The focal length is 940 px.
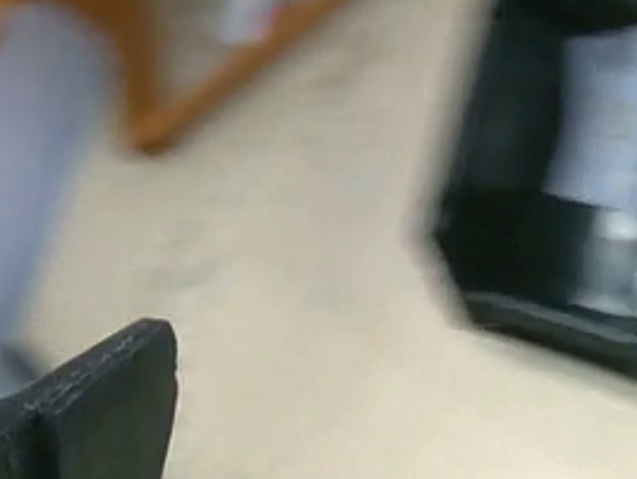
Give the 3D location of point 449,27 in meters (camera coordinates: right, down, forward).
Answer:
(0.076, -0.123, 0.542)

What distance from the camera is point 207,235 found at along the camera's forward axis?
683 mm

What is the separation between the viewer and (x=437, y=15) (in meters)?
0.552

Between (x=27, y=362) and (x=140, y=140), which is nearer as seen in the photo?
(x=140, y=140)

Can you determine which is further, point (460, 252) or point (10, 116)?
point (10, 116)

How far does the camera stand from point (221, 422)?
0.639 m

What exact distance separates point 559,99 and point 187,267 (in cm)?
32.7

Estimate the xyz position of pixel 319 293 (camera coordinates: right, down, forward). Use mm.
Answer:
(2, 33, 588)

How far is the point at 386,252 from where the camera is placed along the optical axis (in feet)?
1.807

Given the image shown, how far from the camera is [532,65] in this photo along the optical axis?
17.56 inches

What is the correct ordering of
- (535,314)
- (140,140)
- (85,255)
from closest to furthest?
1. (535,314)
2. (140,140)
3. (85,255)

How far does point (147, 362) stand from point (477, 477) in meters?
0.372

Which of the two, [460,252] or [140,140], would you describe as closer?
[460,252]

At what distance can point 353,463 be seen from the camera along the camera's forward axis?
1.787 ft

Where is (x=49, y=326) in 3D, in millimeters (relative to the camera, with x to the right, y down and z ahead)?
(-224, 73, 824)

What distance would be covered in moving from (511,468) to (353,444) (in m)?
0.112

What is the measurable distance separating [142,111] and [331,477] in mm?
324

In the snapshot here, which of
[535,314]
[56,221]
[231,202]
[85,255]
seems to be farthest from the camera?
[56,221]

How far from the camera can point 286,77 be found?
2.117 feet

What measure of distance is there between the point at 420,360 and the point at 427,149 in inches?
4.75

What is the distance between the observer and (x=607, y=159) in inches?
17.49

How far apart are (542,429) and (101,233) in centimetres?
44.6

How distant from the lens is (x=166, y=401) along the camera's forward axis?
14.8 cm
